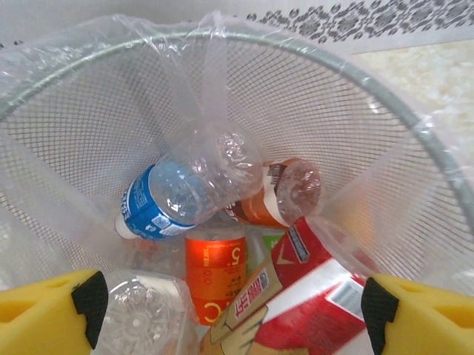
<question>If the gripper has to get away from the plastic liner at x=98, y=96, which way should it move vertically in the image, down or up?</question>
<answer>down</answer>
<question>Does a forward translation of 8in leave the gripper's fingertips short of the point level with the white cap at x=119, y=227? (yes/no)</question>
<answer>no</answer>
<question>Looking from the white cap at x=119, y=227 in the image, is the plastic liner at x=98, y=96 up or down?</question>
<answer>up</answer>
